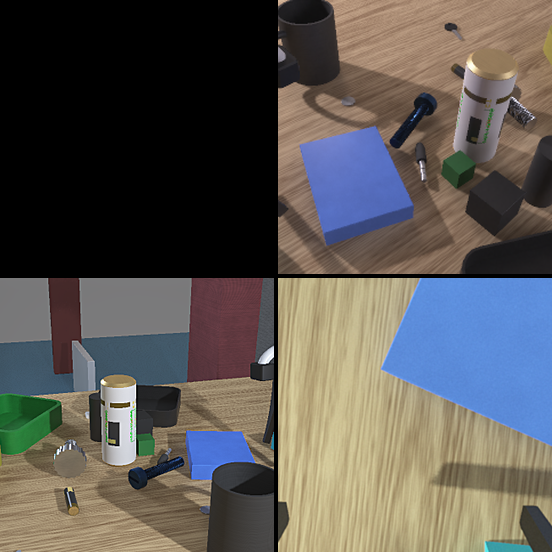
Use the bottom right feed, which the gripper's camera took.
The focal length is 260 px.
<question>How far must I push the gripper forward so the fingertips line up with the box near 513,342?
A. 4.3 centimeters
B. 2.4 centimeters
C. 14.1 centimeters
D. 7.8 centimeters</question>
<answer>B. 2.4 centimeters</answer>
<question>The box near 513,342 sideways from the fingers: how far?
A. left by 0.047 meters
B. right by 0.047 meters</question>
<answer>B. right by 0.047 meters</answer>
